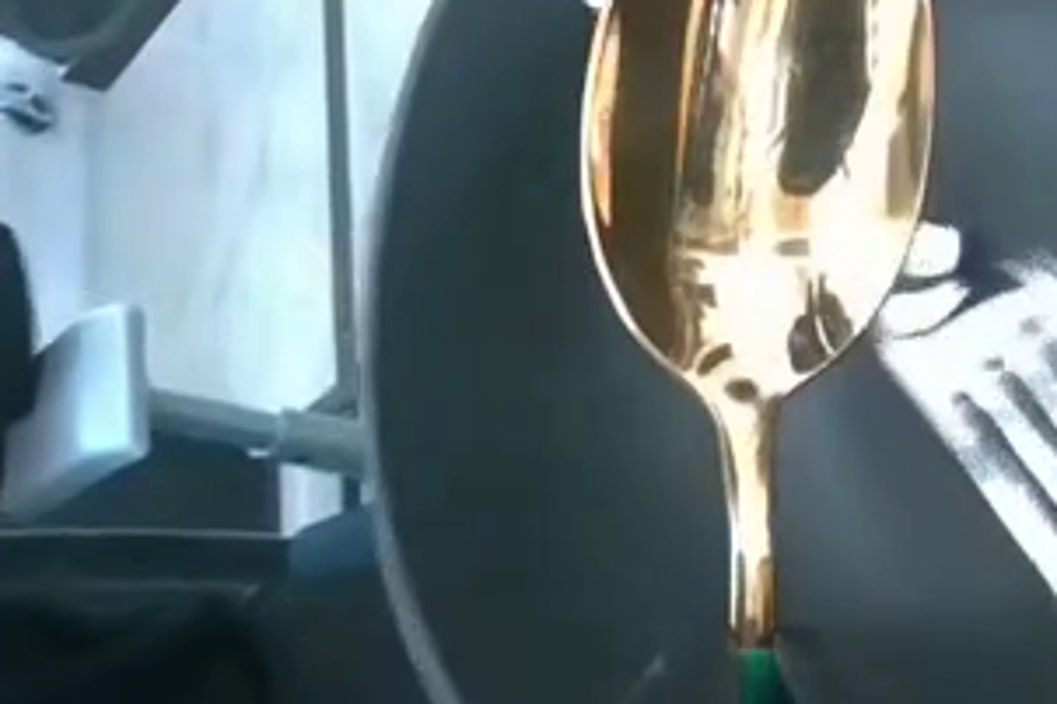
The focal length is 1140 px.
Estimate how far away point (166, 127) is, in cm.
238.4
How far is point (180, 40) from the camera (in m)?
2.337
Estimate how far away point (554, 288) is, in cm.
18.1
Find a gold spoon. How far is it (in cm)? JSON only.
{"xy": [761, 71], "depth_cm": 10.8}
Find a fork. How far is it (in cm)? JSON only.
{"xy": [1009, 359], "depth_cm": 17.7}
